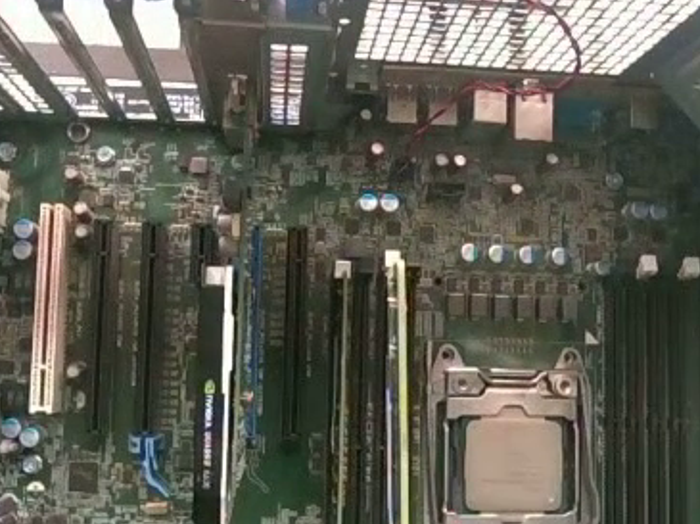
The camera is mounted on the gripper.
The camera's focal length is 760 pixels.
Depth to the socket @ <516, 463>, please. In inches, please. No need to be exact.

Approximately 13 in.

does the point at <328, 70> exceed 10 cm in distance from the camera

Yes.

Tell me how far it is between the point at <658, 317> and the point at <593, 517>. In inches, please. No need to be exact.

Approximately 4 in.

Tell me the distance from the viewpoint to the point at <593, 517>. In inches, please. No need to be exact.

Approximately 13 in.

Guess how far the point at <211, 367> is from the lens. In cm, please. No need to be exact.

Approximately 26 cm.

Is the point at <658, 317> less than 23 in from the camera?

Yes.

